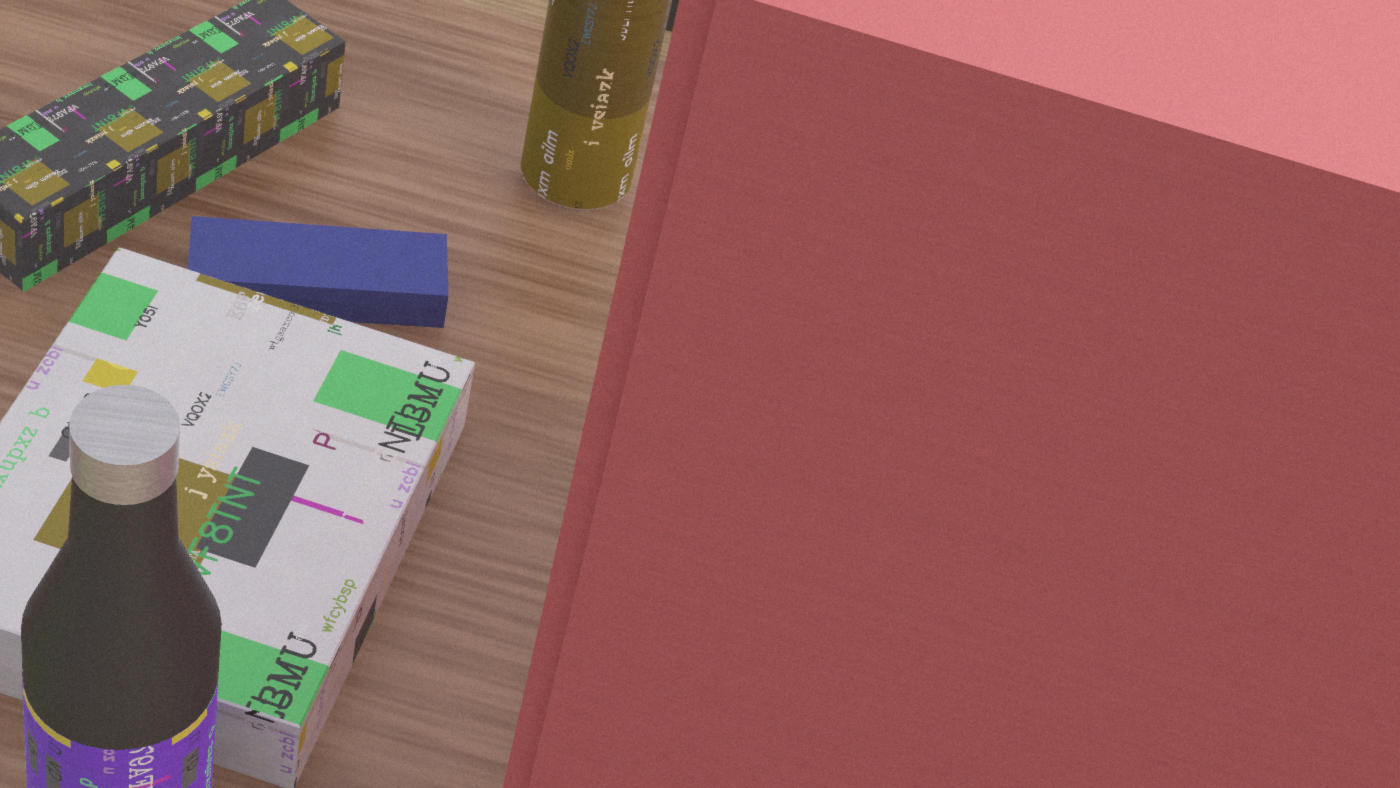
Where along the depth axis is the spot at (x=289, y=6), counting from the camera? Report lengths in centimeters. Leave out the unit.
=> 108.7
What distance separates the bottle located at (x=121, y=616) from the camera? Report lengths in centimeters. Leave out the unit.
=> 68.4
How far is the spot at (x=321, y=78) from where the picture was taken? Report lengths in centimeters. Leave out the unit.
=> 108.0
